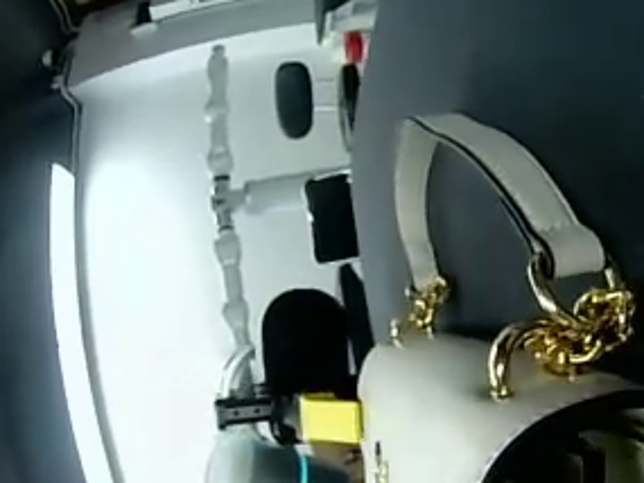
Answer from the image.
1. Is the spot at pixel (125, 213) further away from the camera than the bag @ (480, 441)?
Yes.
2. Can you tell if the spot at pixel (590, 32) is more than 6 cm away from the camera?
Yes.
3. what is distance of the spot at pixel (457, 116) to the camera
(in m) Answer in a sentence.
The depth of the spot at pixel (457, 116) is 0.17 m.
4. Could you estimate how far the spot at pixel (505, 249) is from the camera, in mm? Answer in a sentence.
The spot at pixel (505, 249) has a depth from the camera of 165 mm.
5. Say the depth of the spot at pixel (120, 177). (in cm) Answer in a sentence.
The spot at pixel (120, 177) lies at roughly 310 cm from the camera.
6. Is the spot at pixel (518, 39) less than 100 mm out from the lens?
No.
